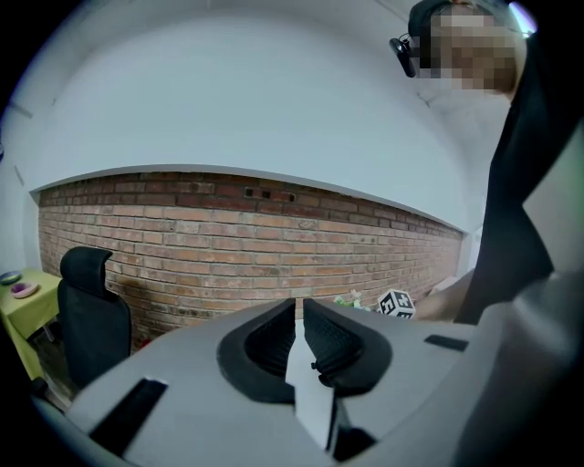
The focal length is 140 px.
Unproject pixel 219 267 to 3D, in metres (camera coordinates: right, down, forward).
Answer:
(-0.332, 0.160, 0.562)

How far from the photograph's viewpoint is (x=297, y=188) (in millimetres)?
639

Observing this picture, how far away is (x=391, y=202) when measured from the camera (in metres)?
0.68

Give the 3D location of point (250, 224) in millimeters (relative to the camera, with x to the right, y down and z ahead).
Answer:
(-191, -32, 592)

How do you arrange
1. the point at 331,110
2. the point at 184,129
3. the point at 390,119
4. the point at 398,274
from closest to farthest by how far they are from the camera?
the point at 184,129
the point at 331,110
the point at 390,119
the point at 398,274

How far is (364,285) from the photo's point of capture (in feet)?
2.61

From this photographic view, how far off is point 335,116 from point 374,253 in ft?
2.64

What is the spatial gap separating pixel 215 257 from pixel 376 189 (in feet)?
2.69

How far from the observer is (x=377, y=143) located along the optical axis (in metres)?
0.60

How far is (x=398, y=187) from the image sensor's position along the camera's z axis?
657 mm

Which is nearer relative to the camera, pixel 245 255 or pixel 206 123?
pixel 206 123

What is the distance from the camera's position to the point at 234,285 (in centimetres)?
58.2

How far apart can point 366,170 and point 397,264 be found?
758 mm

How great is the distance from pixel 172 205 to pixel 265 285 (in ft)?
1.87

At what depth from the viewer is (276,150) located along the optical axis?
0.46 meters

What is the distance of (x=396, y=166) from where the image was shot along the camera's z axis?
0.65 metres

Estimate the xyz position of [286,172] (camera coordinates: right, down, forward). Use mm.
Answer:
(-25, -216, 477)

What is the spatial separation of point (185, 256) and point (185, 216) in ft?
0.59

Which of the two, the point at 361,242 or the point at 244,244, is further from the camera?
the point at 361,242

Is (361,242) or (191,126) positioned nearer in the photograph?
(191,126)

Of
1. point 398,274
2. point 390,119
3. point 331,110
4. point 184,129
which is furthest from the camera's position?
point 398,274

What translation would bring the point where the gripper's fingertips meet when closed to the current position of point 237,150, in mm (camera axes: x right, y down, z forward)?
(-205, -339, 313)

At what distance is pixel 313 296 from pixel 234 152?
75.3 cm

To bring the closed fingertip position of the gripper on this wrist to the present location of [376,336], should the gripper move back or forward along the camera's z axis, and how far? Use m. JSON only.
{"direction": "back", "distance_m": 0.061}

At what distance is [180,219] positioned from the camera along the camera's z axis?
0.50 metres

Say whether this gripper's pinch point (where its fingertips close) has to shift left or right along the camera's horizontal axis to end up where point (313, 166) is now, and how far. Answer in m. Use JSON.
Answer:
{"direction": "right", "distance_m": 0.069}

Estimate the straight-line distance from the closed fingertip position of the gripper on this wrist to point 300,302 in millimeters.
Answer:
650
